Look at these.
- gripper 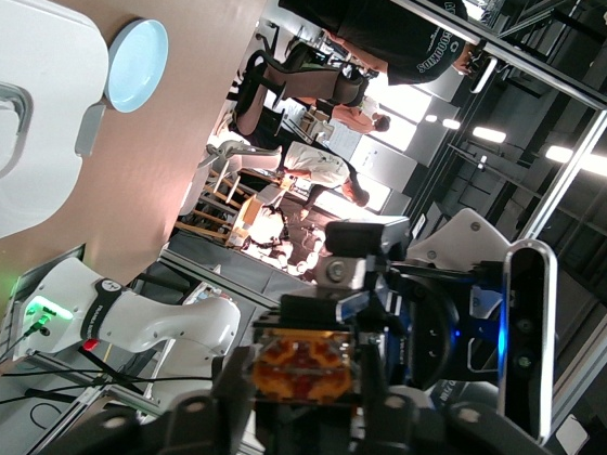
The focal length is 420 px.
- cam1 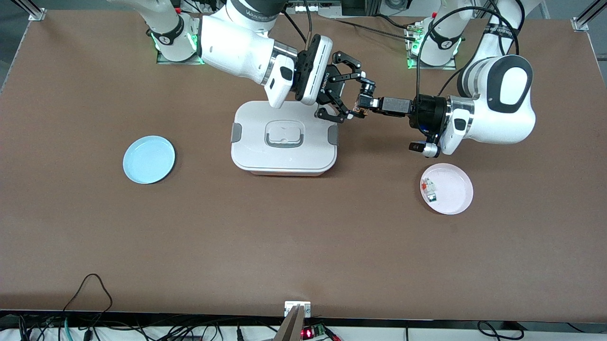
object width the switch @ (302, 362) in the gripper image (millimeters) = 30
